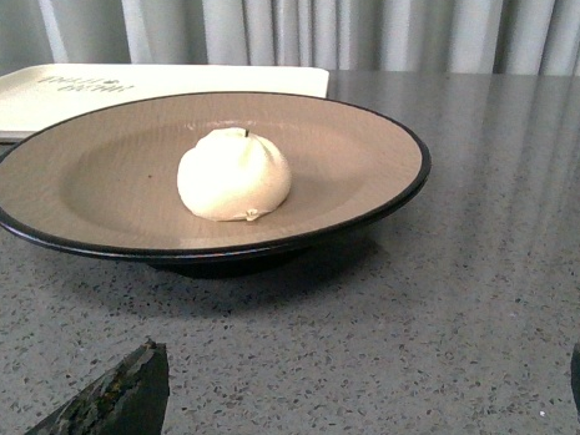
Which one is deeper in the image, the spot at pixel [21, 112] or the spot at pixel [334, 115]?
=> The spot at pixel [21, 112].
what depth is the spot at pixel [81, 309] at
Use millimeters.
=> Around 228 mm.
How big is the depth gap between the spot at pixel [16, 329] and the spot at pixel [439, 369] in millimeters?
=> Around 31 mm.
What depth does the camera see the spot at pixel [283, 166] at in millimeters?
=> Around 255 mm.
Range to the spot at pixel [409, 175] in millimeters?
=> Around 241 mm.
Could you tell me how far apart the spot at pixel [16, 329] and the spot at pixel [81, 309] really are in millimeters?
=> Around 27 mm.
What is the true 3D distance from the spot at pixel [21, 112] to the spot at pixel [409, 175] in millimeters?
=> Around 434 mm.
